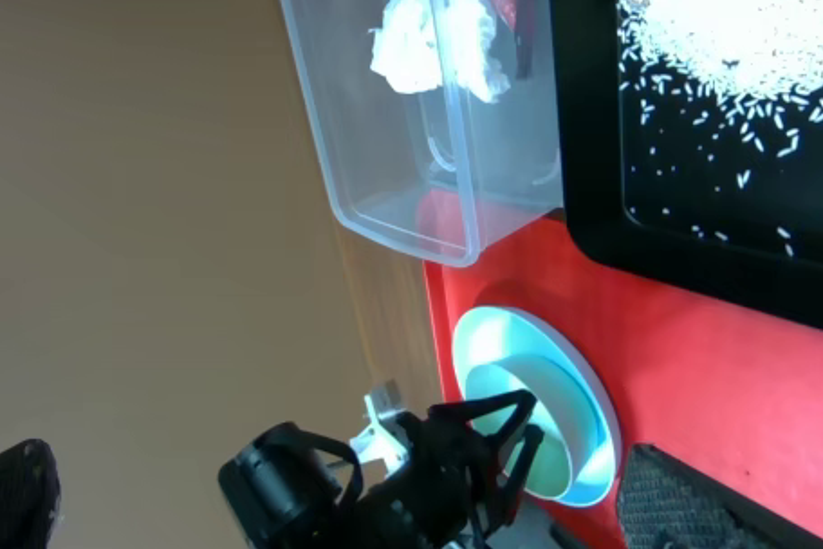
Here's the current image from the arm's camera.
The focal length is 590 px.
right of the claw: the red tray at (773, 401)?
Yes
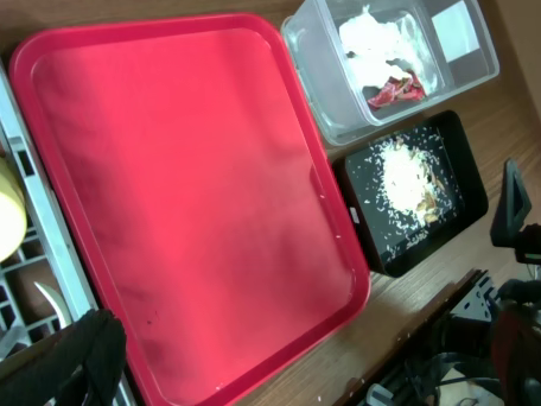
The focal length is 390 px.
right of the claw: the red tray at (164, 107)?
No
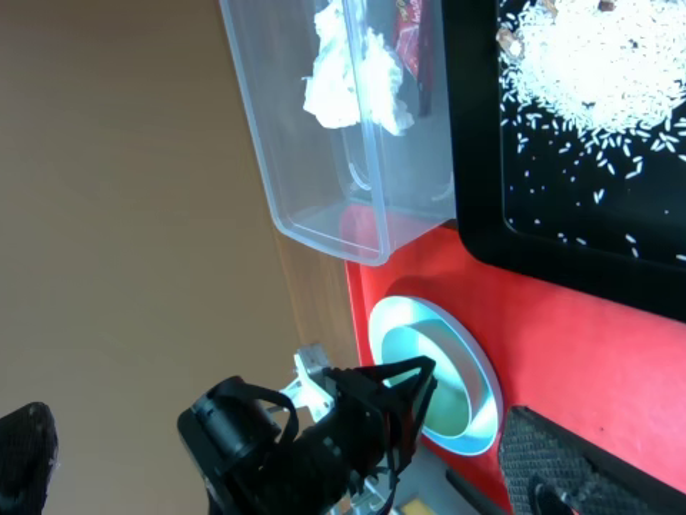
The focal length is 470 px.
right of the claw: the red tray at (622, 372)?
Yes
